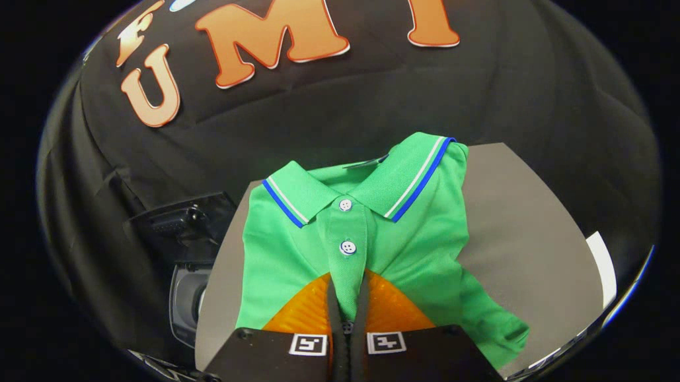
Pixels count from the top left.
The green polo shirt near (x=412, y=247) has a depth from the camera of 0.151 m.
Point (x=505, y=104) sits 0.530 m from the camera.
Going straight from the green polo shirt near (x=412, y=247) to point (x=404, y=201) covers 0.042 m.
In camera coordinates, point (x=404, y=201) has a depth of 0.158 m.
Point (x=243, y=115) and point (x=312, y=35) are 0.346 m apart.
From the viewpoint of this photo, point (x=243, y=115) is 0.579 m away.
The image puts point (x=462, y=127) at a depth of 0.622 m.
